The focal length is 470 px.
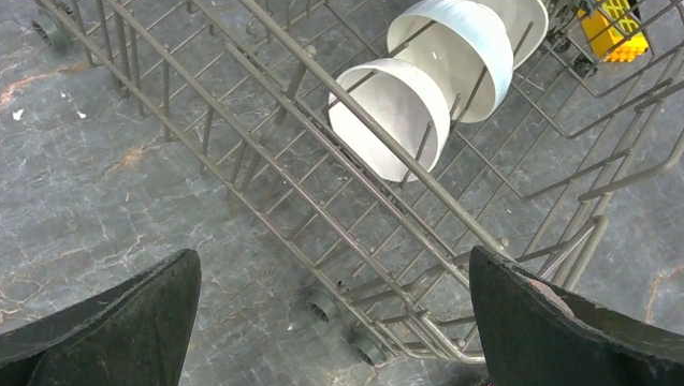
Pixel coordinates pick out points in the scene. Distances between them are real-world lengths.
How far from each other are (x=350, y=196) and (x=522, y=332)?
34.8cm

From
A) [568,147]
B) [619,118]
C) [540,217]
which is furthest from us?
[619,118]

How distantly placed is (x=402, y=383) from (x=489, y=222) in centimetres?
19.2

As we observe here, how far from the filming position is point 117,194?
38.6cm

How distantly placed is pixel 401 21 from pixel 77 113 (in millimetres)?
292

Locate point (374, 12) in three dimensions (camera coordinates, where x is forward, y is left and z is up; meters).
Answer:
(0.542, -0.037, 0.210)

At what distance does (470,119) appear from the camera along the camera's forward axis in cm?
43.4

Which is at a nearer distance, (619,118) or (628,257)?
(628,257)

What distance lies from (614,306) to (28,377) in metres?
0.565

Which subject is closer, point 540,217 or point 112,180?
point 112,180

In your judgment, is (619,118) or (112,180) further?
(619,118)

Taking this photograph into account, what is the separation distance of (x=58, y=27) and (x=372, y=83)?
272mm

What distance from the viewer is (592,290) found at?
50.2 cm

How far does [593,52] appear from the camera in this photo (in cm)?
64.6

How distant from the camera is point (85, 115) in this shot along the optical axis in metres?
0.400

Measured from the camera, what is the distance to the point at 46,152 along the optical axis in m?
0.380

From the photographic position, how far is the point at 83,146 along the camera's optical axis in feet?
1.283

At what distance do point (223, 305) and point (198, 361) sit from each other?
0.156ft

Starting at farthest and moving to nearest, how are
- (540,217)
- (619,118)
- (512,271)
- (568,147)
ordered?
(619,118) → (568,147) → (540,217) → (512,271)

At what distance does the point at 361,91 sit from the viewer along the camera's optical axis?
407mm

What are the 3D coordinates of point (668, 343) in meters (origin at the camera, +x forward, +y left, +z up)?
(0.075, -0.053, -0.025)

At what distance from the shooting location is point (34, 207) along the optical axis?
36.3cm

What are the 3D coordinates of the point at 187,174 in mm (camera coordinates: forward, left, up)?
(410, 137, 16)
